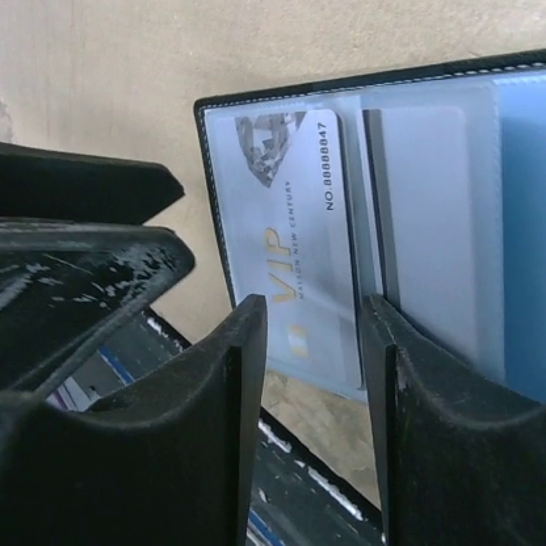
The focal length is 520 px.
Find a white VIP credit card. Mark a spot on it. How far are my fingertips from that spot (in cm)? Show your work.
Where the fingertips would meet: pixel (314, 304), depth: about 15.0 cm
White VIP credit card: pixel (276, 160), depth: about 15.5 cm
Ahead = object depth - fingertip depth = 15.5 - 15.0 = 0.5 cm
Right of the fingertips: about -1.2 cm
Down from the fingertips: about -4.3 cm
Total distance = sqrt(ahead^2 + right^2 + down^2) = sqrt(0.5^2 + (-1.2)^2 + (-4.3)^2) = 4.5 cm
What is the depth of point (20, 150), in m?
0.148
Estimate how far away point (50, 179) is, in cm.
15.1
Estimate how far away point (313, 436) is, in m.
0.205
